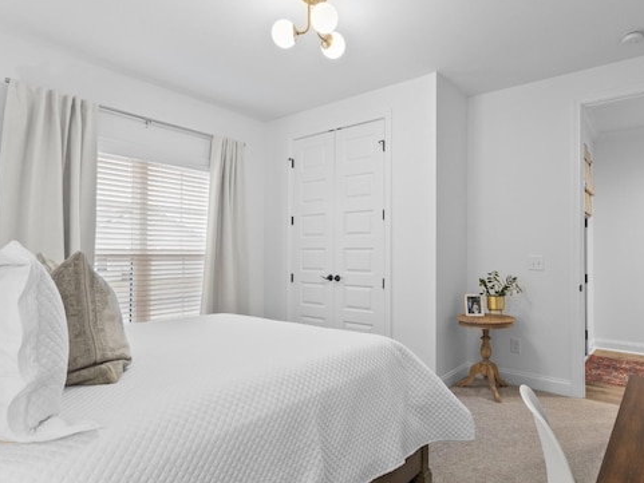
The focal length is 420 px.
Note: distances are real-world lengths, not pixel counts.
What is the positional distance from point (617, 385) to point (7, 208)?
4814mm

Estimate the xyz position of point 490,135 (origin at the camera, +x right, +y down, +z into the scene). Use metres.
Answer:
(1.51, -0.94, 3.63)

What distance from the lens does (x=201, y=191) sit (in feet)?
13.6

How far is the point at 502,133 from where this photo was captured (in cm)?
356

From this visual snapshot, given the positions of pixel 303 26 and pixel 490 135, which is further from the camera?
pixel 490 135

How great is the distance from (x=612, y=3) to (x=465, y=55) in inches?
37.1

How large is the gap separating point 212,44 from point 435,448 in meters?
3.01

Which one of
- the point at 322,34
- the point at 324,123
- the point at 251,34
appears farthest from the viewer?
the point at 324,123

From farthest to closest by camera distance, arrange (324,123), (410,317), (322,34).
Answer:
(324,123)
(410,317)
(322,34)

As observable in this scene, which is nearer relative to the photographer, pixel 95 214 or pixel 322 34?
pixel 322 34

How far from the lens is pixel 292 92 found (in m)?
3.85

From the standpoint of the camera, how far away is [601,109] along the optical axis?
397cm

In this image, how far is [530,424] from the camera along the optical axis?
255 cm

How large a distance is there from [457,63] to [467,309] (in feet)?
6.35

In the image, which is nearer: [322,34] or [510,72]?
[322,34]

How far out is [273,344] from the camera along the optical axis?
182 cm

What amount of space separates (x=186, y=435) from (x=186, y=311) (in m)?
3.08

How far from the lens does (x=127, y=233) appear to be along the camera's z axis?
362 cm

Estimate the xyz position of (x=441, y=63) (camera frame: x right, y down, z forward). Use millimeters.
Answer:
(915, -1351, 3154)

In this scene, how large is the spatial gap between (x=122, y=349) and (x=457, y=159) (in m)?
3.03

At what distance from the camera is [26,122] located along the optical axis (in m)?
2.98

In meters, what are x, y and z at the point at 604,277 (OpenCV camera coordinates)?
(3.41, 0.44, 4.73)

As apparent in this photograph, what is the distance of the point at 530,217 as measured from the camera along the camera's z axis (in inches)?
132
